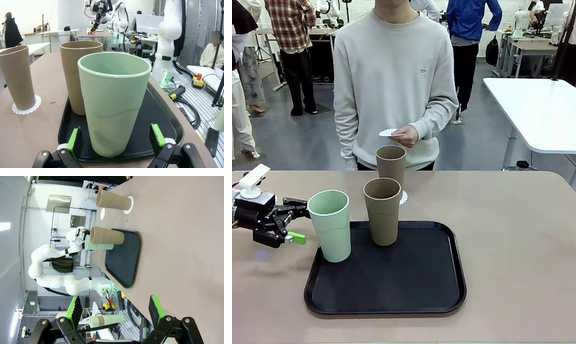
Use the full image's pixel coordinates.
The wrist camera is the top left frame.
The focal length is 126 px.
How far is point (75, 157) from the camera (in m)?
0.094
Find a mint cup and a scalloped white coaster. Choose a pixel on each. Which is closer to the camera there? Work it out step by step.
Mint cup: at (113, 105), depth ≈ 12.9 cm
Scalloped white coaster: at (27, 112), depth ≈ 27.4 cm
Compare the depths: 12.9 < 27.4
Closer: mint cup
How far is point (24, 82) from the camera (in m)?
0.255
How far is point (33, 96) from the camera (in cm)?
30.2
